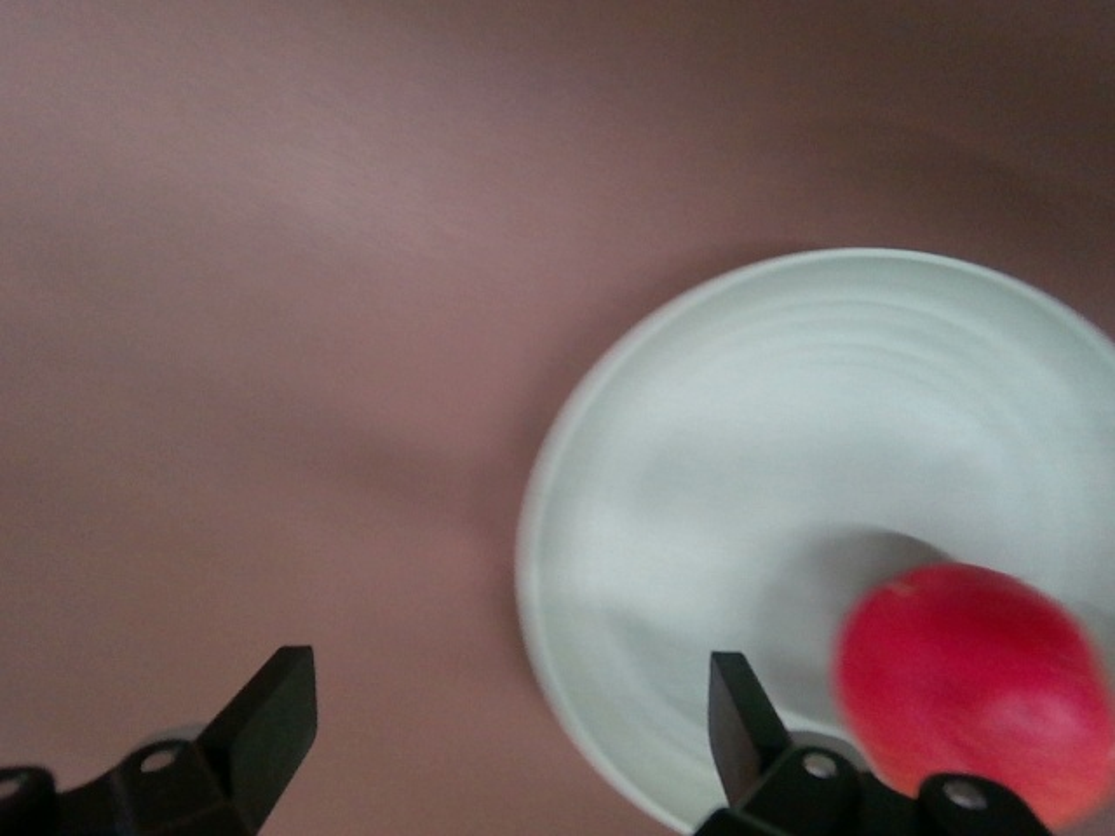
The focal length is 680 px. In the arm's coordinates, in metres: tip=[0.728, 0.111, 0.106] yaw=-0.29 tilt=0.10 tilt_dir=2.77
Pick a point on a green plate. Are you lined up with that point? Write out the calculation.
Green plate: pixel (751, 418)
Going straight down, the gripper lands at: (553, 561)
Offset right in the picture ~ 0.073 m
Offset up in the picture ~ 0.050 m
Picture right, in the arm's axes = (cos(yaw), sin(yaw)) = (cos(-0.29), sin(-0.29)) = (0.958, -0.286)
Picture up, in the arm's axes = (-sin(yaw), cos(yaw)) = (0.286, 0.958)
Move = offset right * picture right + offset up * picture up = 0.073 * (0.958, -0.286) + 0.050 * (0.286, 0.958) = (0.084, 0.027) m
Target = tip + move = (0.728, 0.111) + (0.084, 0.027) = (0.812, 0.138) m
Distance to move = sqrt(0.084**2 + 0.027**2) = 0.088 m
Lined up (within 0.02 m)? 0.088 >= 0.02, so no
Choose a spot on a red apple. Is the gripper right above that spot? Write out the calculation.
Red apple: pixel (969, 697)
Going straight down, the gripper lands at: (553, 561)
Offset right in the picture ~ 0.128 m
Offset up in the picture ~ -0.027 m
Picture right, in the arm's axes = (cos(yaw), sin(yaw)) = (cos(-0.29), sin(-0.29)) = (0.958, -0.286)
Picture up, in the arm's axes = (-sin(yaw), cos(yaw)) = (0.286, 0.958)
Move = offset right * picture right + offset up * picture up = 0.128 * (0.958, -0.286) + (-0.027) * (0.286, 0.958) = (0.115, -0.062) m
Target = tip + move = (0.728, 0.111) + (0.115, -0.062) = (0.843, 0.049) m
Distance to move = sqrt(0.115**2 + (-0.062)**2) = 0.131 m
Lined up (within 0.02 m)? 0.131 >= 0.02, so no
